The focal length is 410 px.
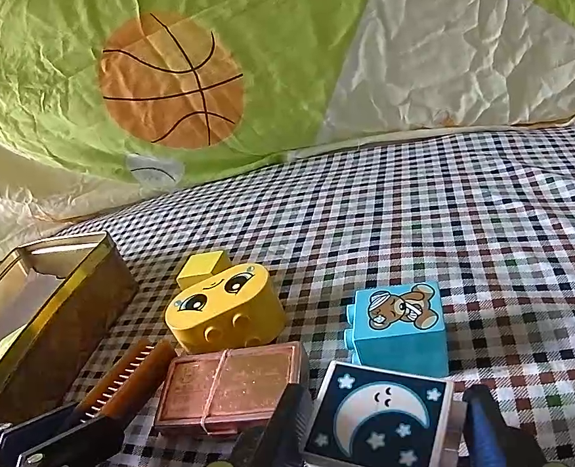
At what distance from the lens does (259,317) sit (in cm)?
20.5

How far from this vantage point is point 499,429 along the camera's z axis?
0.251 feet

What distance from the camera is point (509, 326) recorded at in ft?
0.547

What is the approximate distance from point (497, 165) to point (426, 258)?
0.137 metres

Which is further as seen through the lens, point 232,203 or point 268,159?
point 268,159

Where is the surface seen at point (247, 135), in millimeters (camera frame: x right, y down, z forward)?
(-43, -100, 404)

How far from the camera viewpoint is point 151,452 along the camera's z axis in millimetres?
170

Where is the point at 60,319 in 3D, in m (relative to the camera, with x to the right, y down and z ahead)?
(-0.156, 0.050, 0.237)

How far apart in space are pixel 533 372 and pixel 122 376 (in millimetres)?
192

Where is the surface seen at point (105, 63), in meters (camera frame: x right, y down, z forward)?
(-0.198, -0.179, 0.367)

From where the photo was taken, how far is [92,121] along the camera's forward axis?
1.327 ft

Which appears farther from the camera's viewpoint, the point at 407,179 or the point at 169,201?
the point at 169,201

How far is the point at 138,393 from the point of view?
17.2 centimetres

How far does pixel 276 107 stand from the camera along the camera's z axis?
382mm

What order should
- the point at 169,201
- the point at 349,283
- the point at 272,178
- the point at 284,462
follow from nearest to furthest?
1. the point at 284,462
2. the point at 349,283
3. the point at 272,178
4. the point at 169,201

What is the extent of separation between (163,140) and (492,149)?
329mm

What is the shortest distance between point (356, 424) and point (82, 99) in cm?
43.4

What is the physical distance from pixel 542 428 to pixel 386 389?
7.8 cm

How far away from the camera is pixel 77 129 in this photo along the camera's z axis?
0.412 metres

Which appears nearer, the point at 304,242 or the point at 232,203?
the point at 304,242

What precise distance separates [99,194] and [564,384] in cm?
51.8

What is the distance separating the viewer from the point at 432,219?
0.876 ft

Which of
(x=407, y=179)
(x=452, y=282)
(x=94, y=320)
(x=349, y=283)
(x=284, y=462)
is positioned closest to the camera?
(x=284, y=462)
